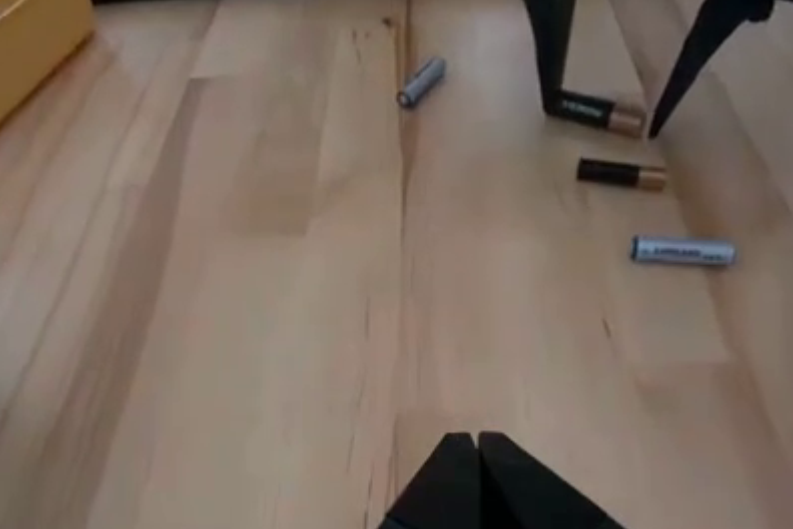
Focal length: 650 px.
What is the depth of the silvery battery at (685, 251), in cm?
27.5
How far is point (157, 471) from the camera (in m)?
0.24
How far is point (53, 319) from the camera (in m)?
0.29
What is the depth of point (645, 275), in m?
0.29
